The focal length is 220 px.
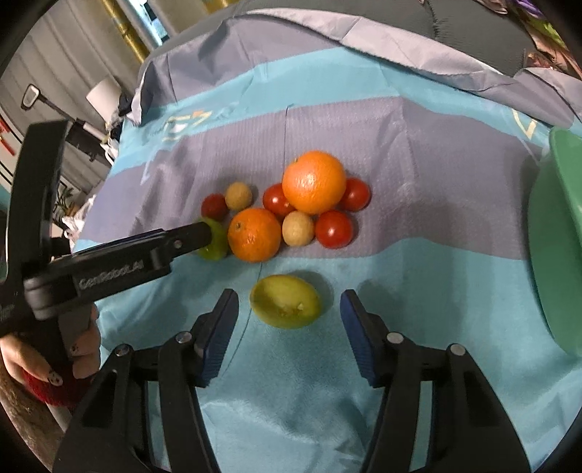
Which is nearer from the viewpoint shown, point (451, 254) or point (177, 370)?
point (177, 370)

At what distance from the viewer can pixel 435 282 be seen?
4.22 inches

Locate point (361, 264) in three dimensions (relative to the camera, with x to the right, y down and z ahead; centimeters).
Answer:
(4.9, 1.9, 15.2)

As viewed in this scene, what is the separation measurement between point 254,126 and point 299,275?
0.585ft

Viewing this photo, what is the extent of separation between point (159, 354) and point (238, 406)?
0.071 meters

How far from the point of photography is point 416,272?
110mm

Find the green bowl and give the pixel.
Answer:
(553, 233)

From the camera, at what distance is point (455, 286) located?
0.108 metres

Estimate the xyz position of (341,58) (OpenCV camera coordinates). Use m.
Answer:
(0.089, -0.321, 0.298)

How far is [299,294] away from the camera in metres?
0.128

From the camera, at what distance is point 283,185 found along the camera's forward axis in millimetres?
154

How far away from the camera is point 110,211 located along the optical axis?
1.027 ft

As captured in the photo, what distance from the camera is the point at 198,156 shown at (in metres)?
0.260

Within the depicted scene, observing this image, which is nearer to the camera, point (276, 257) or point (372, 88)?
point (276, 257)

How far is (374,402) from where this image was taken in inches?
3.55

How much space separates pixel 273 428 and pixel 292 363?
47 mm

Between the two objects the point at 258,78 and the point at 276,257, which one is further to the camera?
the point at 258,78

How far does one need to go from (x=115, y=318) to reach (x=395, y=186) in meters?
0.280
